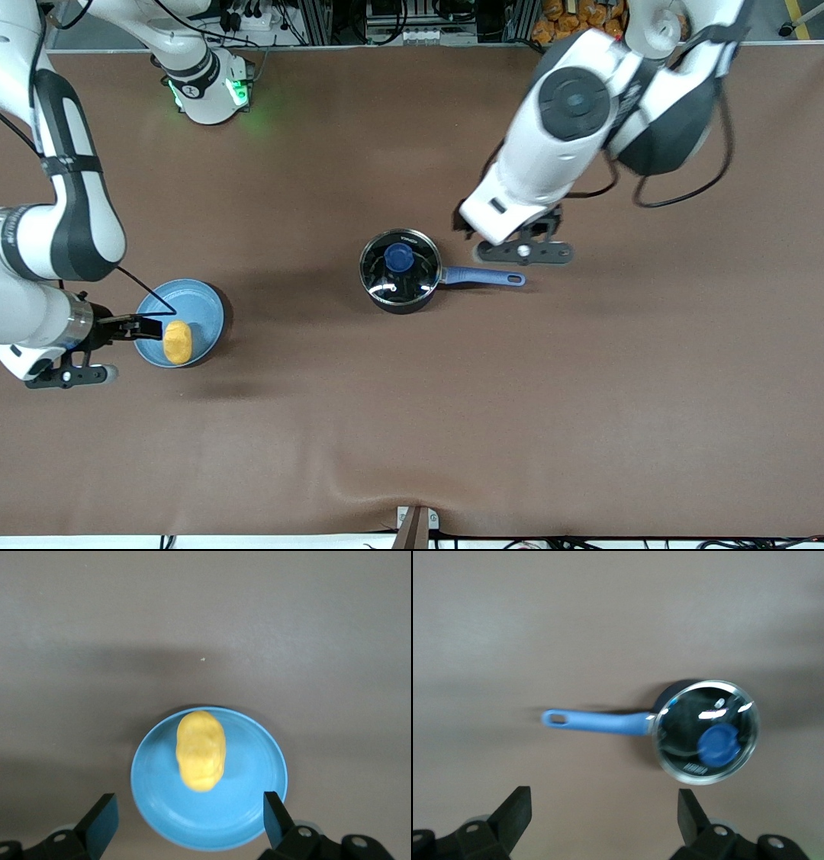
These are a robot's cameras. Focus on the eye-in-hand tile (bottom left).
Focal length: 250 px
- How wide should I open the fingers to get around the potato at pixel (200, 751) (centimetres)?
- about 5.5 centimetres
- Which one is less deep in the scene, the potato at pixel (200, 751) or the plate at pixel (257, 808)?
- the potato
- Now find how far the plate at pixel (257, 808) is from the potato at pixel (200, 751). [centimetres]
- about 13.3 centimetres
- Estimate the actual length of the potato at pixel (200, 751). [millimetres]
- about 91 millimetres
